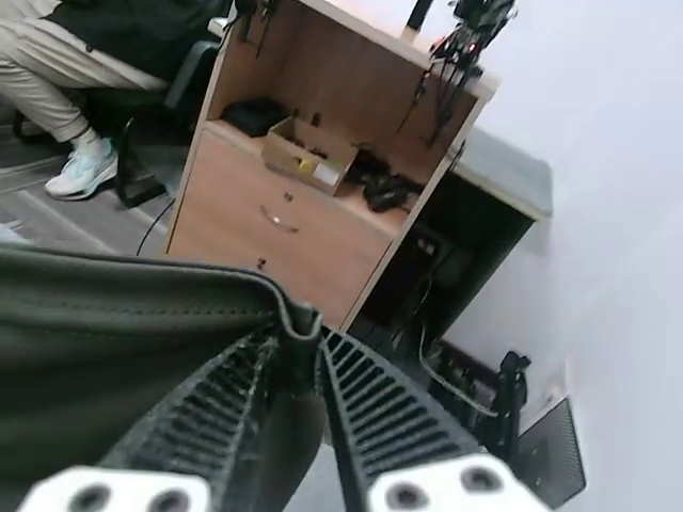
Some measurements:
What's the distance from my viewpoint to the point at <307, 221>?
[A] 6.8 feet
[B] 3.4 feet
[C] 1.7 feet
[B] 3.4 feet
Please report the distance between the lens and the point at <311, 53>.
[A] 5.8 feet
[B] 14.5 feet
[C] 9.2 feet
[D] 3.7 feet
[D] 3.7 feet
What distance is the point at <40, 143> from the camera at?
[A] 5.1 feet
[B] 2.7 feet
[A] 5.1 feet
The point at <62, 76> and the point at <287, 203>: which of them is farther from the lens?
[A] the point at <62, 76>
[B] the point at <287, 203>
[A] the point at <62, 76>
